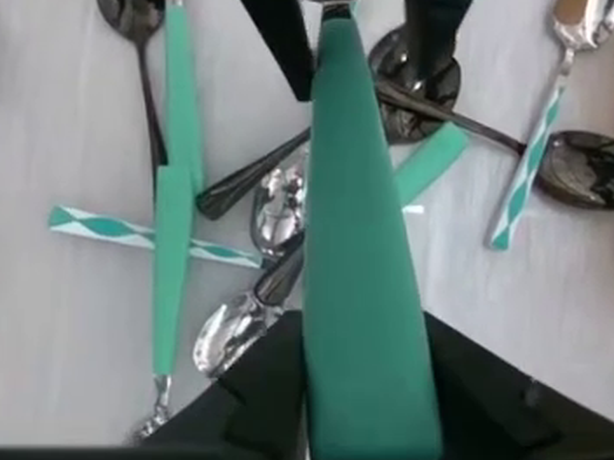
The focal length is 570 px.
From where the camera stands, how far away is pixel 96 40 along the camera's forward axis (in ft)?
1.076

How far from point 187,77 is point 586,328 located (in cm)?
26.8

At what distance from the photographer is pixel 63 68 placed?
326 mm

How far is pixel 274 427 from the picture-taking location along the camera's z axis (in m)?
0.062

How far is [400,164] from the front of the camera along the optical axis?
323mm

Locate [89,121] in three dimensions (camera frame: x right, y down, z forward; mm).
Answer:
(-126, -63, 324)

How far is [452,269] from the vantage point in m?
0.323

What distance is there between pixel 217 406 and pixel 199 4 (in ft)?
1.018

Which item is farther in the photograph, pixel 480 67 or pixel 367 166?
pixel 480 67

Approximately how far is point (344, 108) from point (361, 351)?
5.7 cm

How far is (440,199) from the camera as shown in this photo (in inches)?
12.84

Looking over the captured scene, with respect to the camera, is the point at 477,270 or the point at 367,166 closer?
the point at 367,166

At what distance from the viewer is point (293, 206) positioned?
12.44 inches

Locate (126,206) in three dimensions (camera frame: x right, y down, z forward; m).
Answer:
(-0.103, -0.013, 0.320)

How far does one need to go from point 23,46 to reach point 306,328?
1.041 feet

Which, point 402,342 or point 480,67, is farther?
point 480,67

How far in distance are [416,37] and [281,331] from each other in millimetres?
79

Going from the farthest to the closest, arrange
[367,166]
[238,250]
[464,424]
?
[238,250] > [367,166] > [464,424]

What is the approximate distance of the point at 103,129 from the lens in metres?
0.324

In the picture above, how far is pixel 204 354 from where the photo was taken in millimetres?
303

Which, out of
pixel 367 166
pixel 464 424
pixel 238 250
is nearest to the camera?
pixel 464 424

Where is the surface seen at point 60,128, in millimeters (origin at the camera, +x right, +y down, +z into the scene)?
(-143, -59, 323)

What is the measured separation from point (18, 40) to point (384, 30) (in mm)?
215
